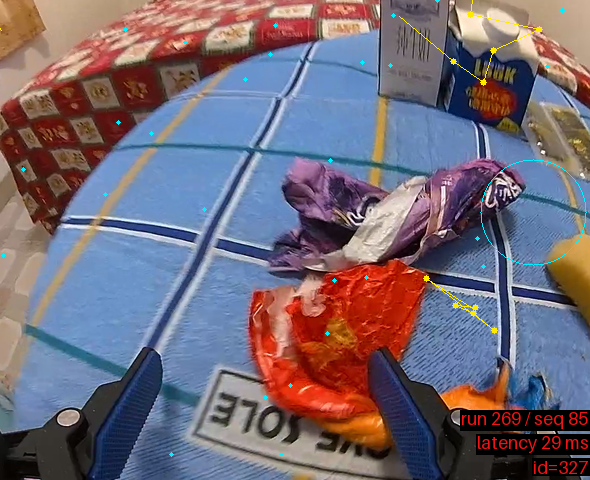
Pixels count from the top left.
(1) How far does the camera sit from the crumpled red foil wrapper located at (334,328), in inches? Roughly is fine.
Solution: The picture puts the crumpled red foil wrapper located at (334,328) at a depth of 4 inches.
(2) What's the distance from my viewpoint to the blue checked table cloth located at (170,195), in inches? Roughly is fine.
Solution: Seen from the camera, the blue checked table cloth located at (170,195) lies at a depth of 7 inches.
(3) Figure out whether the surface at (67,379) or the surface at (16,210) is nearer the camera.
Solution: Of the surface at (67,379) and the surface at (16,210), the one nearer the lens is the surface at (67,379).
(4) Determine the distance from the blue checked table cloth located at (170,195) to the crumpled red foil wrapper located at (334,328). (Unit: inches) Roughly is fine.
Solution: A string stretched from the blue checked table cloth located at (170,195) to the crumpled red foil wrapper located at (334,328) would measure 5 inches.
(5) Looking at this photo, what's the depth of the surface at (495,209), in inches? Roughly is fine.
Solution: The range from the camera to the surface at (495,209) is 6 inches.
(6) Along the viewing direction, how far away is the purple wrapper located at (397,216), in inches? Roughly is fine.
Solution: By my estimate, the purple wrapper located at (397,216) is 5 inches from the camera.
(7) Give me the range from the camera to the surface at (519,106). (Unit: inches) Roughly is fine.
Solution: From the viewpoint of this photo, the surface at (519,106) is 8 inches away.
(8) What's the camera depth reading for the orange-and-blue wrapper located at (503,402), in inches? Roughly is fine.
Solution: From the lens, the orange-and-blue wrapper located at (503,402) is about 4 inches away.
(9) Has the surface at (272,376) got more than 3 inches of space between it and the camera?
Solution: Yes.
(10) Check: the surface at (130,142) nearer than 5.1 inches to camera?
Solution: No.
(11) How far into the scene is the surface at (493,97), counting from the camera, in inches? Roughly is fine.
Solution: In camera coordinates, the surface at (493,97) has a depth of 8 inches.
